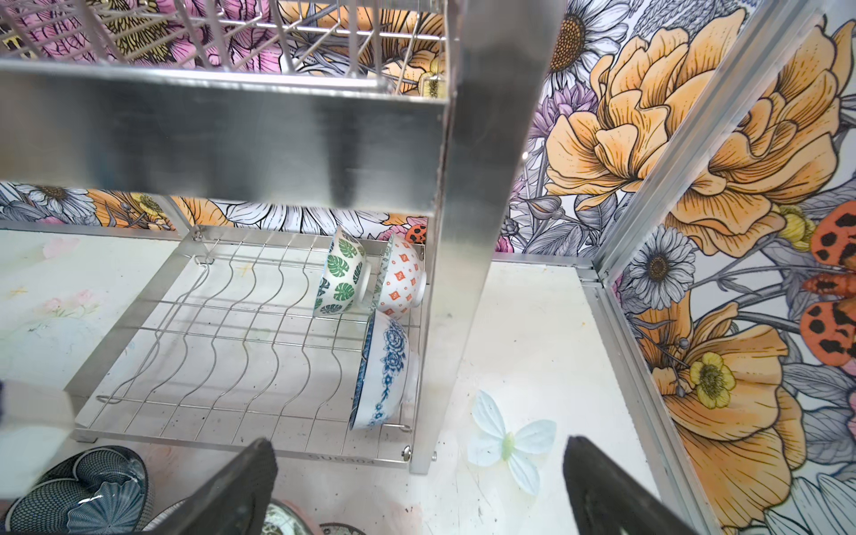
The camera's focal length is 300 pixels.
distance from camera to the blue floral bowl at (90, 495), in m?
0.30 metres.
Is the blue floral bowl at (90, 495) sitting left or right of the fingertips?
Left.
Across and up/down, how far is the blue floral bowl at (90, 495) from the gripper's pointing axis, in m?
0.32 metres left, then 0.22 metres down.
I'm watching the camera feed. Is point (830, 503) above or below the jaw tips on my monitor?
Below.
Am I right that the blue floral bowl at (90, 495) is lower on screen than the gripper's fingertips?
Yes.
